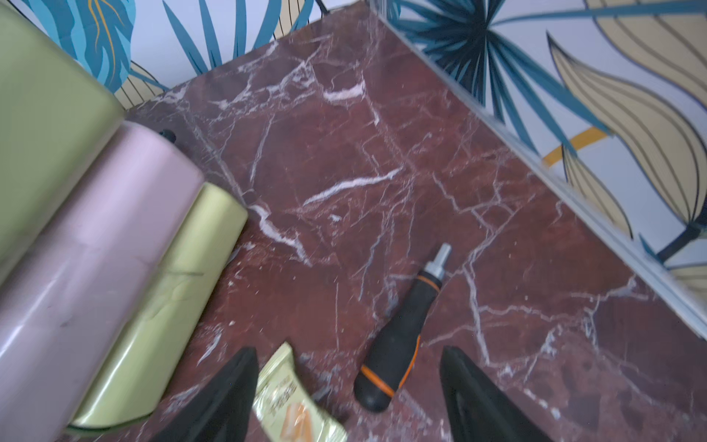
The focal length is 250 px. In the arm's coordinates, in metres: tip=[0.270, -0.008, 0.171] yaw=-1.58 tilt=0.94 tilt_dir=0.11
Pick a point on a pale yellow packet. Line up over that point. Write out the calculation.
Pale yellow packet: pixel (295, 402)
Spot straight below the gripper: (372, 355)
Offset right in the picture ~ -0.069 m
Offset up in the picture ~ -0.035 m
Picture right, in the arm's axes = (cos(yaw), sin(yaw)) = (cos(-1.58), sin(-1.58)) = (-0.009, -1.000)
Picture up, in the arm's axes = (-sin(yaw), cos(yaw)) = (1.000, -0.009)
Move = offset right * picture right + offset up * picture up = -0.069 * (-0.009, -1.000) + (-0.035) * (1.000, -0.009) = (-0.034, 0.069) m
Target = tip + move = (0.270, -0.008) + (-0.034, 0.069) = (0.236, 0.061) m
Length of the move = sqrt((-0.034)**2 + 0.069**2) = 0.077 m
Already lined up (within 0.02 m)? 0.077 >= 0.02, so no
